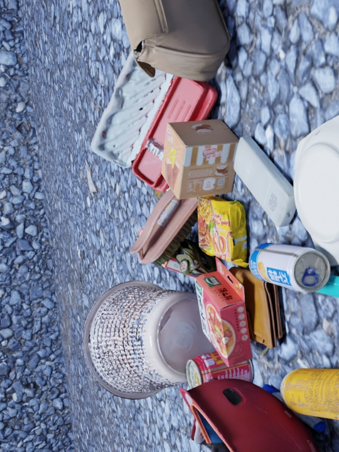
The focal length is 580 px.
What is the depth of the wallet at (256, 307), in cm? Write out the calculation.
Edge pixels: (247, 269), (272, 348)
Actual span ≈ 12.5 cm
Span in pixels = √((272 - 247)² + (348 - 269)²) = 83 px
Distance = focal length · actual span / span in pixels = 580 · 12.5 / 83 = 87.3 cm
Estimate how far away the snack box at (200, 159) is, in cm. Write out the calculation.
Edge pixels: (200, 120), (200, 196)
Actual span ≈ 11.8 cm
Span in pixels = 196 - 120 = 76 px
Distance = focal length · actual span / span in pixels = 580 · 11.8 / 76 = 90.1 cm
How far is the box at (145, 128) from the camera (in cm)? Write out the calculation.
Edge pixels: (203, 81), (151, 187)
Actual span ≈ 19.3 cm
Span in pixels = √((203 - 151)² + (187 - 81)²) = 118 px
Distance = focal length · actual span / span in pixels = 580 · 19.3 / 118 = 94.9 cm
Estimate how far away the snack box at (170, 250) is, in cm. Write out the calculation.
Edge pixels: (185, 226), (184, 274)
Actual span ≈ 9.3 cm
Span in pixels = √((185 - 184)² + (274 - 226)²) = 48 px
Distance = focal length · actual span / span in pixels = 580 · 9.3 / 48 = 112.4 cm
